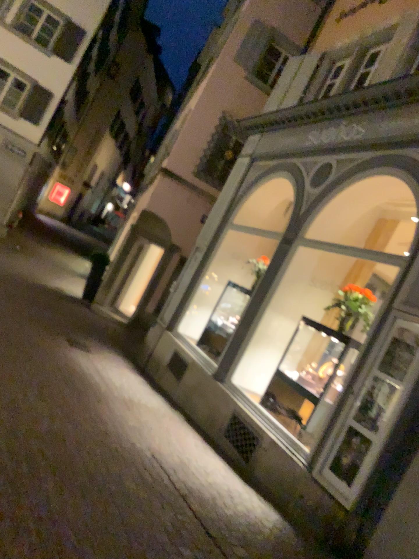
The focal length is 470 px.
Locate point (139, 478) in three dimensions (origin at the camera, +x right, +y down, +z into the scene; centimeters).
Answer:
(-51, 151, 347)

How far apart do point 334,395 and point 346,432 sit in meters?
0.60

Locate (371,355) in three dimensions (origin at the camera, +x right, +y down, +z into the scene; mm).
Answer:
(1400, 711, 4059)

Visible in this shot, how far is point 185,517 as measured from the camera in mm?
3180

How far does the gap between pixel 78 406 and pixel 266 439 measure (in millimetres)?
1880

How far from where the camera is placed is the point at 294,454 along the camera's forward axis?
4355mm

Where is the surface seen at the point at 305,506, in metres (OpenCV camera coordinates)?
(0.80, 1.92, 3.88)

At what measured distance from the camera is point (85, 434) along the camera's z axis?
12.5ft

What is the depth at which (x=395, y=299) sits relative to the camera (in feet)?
13.4

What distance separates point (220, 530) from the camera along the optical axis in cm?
320

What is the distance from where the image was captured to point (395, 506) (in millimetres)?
3422

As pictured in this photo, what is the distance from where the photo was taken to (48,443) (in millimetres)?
3328

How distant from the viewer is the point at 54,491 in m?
2.70

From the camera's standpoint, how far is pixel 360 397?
3.96m
